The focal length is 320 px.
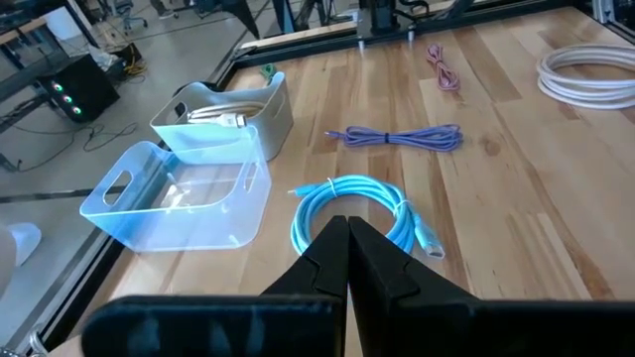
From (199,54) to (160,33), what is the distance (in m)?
1.812

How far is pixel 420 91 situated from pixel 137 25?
6337 millimetres

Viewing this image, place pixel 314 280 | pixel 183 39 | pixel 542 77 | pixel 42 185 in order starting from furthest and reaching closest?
pixel 183 39, pixel 42 185, pixel 542 77, pixel 314 280

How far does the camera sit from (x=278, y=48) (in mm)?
803

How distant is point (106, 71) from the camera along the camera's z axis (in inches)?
142.90

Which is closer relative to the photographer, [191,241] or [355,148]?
[191,241]

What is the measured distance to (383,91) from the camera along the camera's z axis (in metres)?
0.557

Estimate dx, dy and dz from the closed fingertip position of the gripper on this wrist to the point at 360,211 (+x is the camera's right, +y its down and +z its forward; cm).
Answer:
(3.7, 1.6, 26.4)

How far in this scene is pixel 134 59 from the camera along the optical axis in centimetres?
411.5

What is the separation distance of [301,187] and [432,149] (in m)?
0.178

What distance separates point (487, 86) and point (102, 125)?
3.370 m

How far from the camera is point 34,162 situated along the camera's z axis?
271.1 centimetres

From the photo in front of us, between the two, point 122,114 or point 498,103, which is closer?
point 498,103

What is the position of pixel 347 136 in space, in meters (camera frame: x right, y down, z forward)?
(0.041, -0.065, 0.470)

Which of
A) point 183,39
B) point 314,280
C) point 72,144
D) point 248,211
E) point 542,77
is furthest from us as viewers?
point 183,39

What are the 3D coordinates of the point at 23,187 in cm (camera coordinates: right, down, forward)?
(-227.4, 5.2, 244.2)

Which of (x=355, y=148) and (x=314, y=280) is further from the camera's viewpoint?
(x=355, y=148)

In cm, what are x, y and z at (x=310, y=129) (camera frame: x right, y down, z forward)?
(-1.5, -8.4, 52.4)

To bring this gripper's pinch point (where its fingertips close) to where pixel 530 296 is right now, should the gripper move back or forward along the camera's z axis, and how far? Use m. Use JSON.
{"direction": "forward", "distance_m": 0.154}

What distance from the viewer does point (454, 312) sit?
1.53 inches

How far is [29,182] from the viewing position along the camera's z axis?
8.117 ft

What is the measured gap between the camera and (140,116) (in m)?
2.924

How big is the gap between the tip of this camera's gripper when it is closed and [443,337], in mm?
68

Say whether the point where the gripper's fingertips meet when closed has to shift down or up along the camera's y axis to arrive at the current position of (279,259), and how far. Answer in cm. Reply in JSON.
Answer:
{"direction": "down", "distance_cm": 6.6}

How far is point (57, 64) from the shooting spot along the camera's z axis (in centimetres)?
294.6

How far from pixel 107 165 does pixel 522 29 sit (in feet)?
8.785

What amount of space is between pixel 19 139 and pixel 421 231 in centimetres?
412.4
